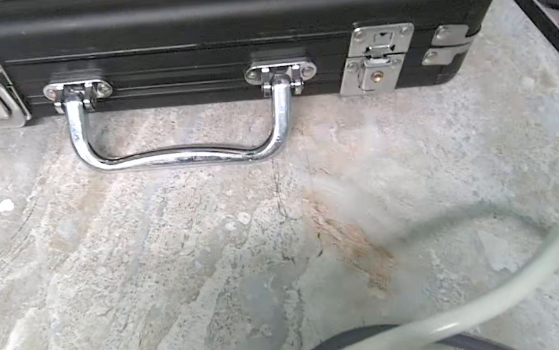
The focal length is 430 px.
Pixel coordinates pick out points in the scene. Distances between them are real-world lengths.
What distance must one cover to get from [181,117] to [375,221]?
0.116 metres

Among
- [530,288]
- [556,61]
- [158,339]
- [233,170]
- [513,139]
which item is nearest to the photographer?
[158,339]

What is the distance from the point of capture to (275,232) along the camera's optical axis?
0.209 m

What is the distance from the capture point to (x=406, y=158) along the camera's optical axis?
0.782 ft

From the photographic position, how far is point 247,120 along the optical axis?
0.807ft

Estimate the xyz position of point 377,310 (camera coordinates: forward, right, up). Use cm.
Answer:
(19.3, 4.0, -5.3)

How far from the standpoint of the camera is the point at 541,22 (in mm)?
315

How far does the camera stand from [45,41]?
7.64 inches

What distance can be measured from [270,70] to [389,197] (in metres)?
0.084

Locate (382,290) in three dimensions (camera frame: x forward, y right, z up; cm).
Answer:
(19.8, 4.2, -4.7)

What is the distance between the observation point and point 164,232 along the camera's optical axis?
204 millimetres

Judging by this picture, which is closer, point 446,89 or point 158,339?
point 158,339

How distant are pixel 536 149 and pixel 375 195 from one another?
9.0 cm

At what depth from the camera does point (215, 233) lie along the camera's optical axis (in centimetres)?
20.6

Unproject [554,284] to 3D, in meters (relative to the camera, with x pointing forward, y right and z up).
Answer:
(0.207, 0.115, -0.044)

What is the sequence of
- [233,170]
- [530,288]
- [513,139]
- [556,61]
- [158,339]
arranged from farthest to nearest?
[556,61] → [513,139] → [233,170] → [530,288] → [158,339]

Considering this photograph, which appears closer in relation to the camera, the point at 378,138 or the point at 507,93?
the point at 378,138

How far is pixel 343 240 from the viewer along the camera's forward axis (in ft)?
0.688

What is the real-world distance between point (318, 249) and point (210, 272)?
0.168 ft

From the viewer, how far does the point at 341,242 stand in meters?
0.209

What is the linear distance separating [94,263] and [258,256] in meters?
0.077

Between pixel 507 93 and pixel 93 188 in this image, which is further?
pixel 507 93

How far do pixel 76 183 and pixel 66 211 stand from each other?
0.016 m
